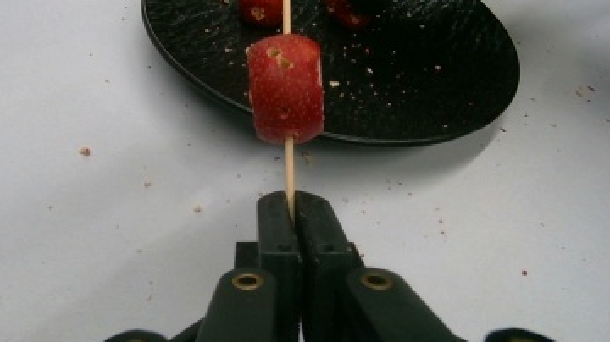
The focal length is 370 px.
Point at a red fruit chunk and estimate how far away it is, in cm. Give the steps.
Location: (283, 56)
Edges: (283, 34), (288, 136)
Size in pixels = sqrt((288 - 283)**2 + (136 - 34)**2) = 102 px
Physical size ~ 2.3 cm
Depth = focal length * physical size / size in pixels = 370 * 2.3 / 102 = 8.3 cm
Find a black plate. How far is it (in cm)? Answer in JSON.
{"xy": [421, 73], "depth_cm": 20.0}
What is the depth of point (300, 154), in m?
0.17
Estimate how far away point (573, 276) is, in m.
0.15
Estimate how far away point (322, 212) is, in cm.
9.0
